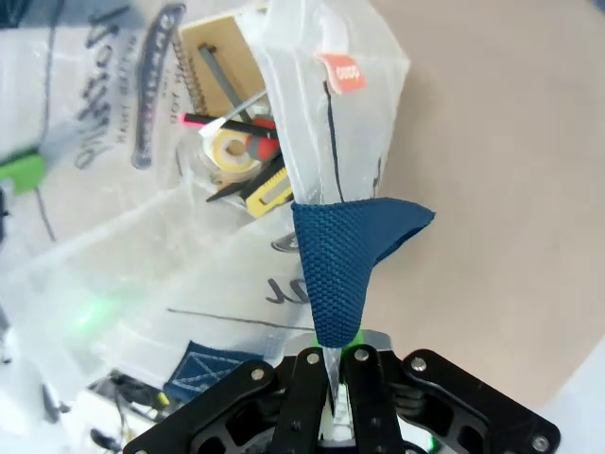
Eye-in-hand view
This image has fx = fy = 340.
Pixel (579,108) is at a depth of 29cm.
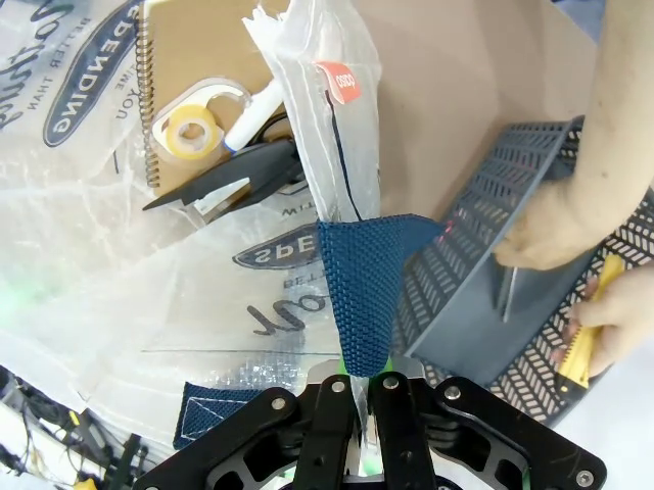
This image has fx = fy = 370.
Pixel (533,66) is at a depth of 31cm.
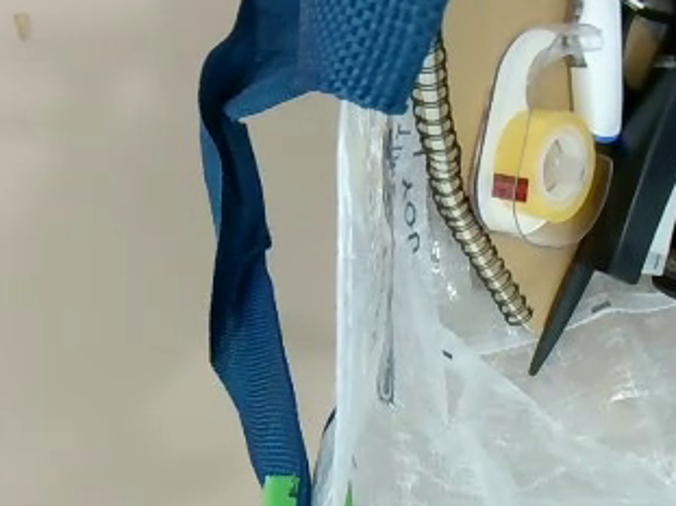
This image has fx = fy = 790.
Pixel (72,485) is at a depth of 37cm.
